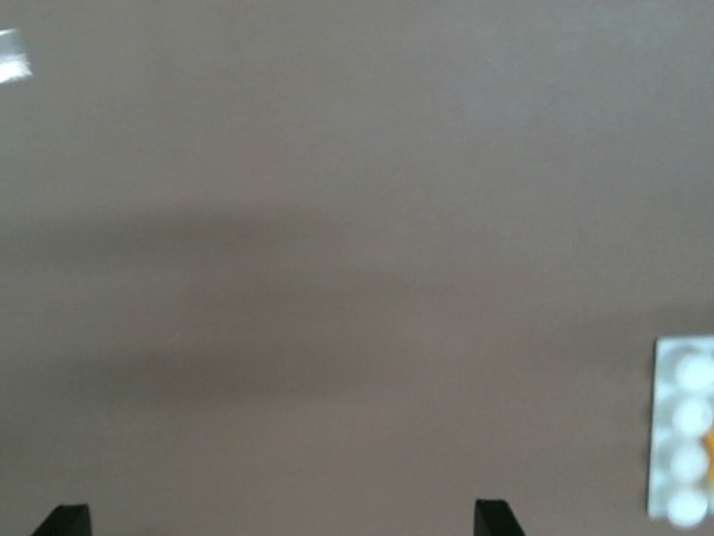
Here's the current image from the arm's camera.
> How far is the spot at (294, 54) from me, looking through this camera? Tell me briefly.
The camera is 39 centimeters from the spot at (294, 54).
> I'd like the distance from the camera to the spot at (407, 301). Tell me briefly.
Depth: 42 centimeters.
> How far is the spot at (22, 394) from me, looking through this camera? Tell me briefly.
Roughly 42 centimeters from the viewpoint.
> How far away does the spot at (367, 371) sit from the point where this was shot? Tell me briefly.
I'd say 43 centimeters.
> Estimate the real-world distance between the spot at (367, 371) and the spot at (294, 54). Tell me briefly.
21 centimeters
